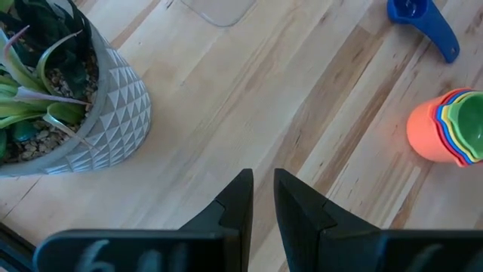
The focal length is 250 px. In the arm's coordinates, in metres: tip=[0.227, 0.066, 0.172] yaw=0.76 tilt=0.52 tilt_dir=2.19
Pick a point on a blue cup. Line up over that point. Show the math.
Blue cup: pixel (424, 21)
Going straight down, the gripper lands at: (240, 180)
Error right in the picture ≈ 0.241 m
Error up in the picture ≈ 0.204 m
Picture right, in the arm's axes = (cos(yaw), sin(yaw)) = (cos(0.76), sin(0.76)) = (0.725, 0.689)
Picture up, in the arm's axes = (-sin(yaw), cos(yaw)) = (-0.689, 0.725)
Move = error right × picture right + error up × picture up = 0.241 × (0.725, 0.689) + 0.204 × (-0.689, 0.725) = (0.034, 0.314) m
New position = tip + move = (0.227, 0.066) + (0.034, 0.314) = (0.261, 0.380) m
Length of the move = √(0.034² + 0.314²) = 0.316 m
Lined up before moving (within 0.02 m)? 0.316 ≥ 0.02, so no
